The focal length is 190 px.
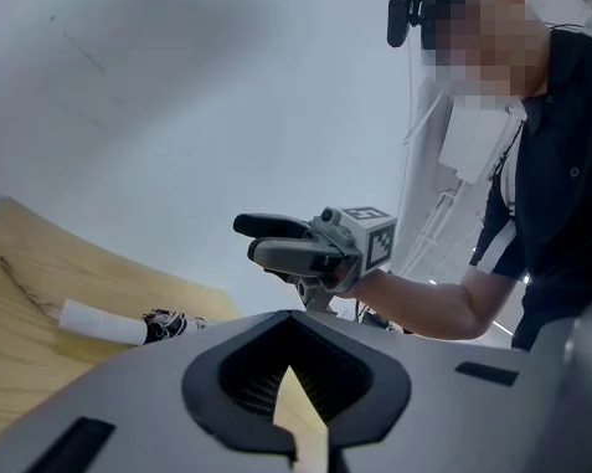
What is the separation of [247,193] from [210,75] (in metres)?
0.285

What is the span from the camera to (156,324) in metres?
0.201

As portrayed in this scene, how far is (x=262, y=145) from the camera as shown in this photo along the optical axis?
422mm

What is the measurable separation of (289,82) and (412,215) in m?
3.774

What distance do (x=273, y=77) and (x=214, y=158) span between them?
23.2 centimetres

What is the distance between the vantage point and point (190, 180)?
1.126 ft

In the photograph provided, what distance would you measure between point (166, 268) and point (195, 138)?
31.8 cm

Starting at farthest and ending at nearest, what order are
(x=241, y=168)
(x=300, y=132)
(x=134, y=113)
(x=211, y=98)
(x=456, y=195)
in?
(x=456, y=195), (x=300, y=132), (x=241, y=168), (x=211, y=98), (x=134, y=113)

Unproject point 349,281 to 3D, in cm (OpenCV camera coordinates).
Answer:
(6.5, 5.6, 22.7)

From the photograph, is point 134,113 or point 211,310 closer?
point 134,113

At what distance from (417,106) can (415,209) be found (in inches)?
102.86

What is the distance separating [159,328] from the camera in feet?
0.656

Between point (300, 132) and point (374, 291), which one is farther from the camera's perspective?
point (300, 132)

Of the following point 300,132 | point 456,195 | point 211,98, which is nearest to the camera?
point 211,98

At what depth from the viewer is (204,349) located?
66 mm

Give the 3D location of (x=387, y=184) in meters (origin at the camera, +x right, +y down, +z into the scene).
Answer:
(0.690, -0.378, 1.295)

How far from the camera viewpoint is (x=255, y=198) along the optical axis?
0.495m

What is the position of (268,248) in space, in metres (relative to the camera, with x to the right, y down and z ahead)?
(-0.026, 0.012, 0.175)

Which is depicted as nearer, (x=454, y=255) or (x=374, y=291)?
(x=374, y=291)

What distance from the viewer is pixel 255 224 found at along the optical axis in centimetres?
23.3

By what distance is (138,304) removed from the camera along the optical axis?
0.257 meters

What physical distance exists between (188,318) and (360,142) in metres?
0.847

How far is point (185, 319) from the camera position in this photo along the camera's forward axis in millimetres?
235
